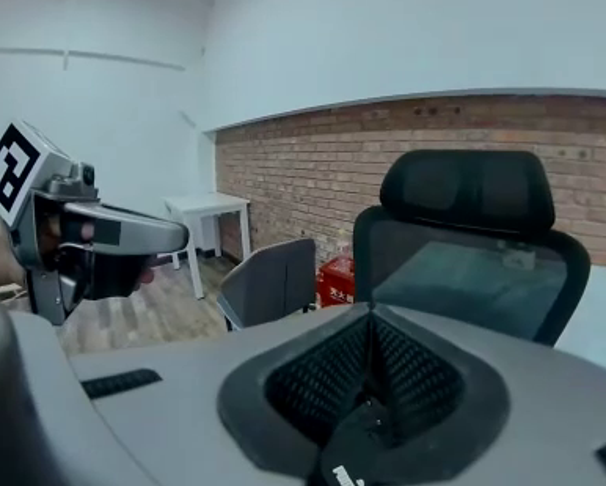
**Question:** Tell me the distance from the viewpoint to point 259,156.
**Answer:** 1.88 meters

**Question:** How far does the camera sit from point 197,52?
**Answer:** 2.10 meters

**Question:** Can you tell me whether point 187,2 or point 504,93 is closer to the camera?
**Answer:** point 504,93

